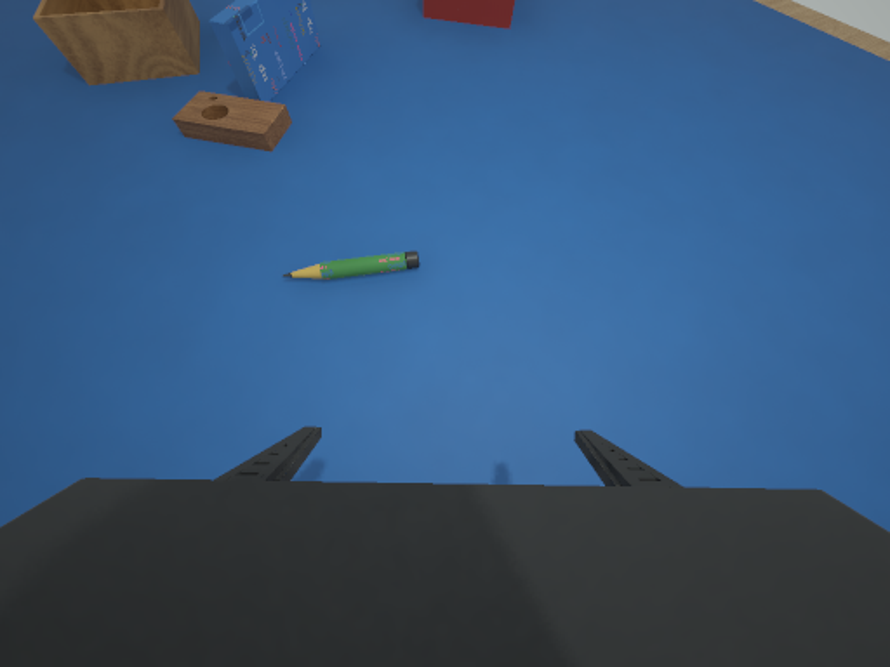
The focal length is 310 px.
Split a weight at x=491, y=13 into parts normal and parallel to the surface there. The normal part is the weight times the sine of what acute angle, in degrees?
0

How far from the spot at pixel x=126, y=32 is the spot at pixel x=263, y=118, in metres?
0.182

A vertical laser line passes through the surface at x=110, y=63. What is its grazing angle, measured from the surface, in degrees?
0

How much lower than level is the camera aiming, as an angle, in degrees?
64

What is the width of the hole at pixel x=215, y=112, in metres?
0.025

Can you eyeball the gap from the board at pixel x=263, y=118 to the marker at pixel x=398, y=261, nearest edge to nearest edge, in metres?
0.161

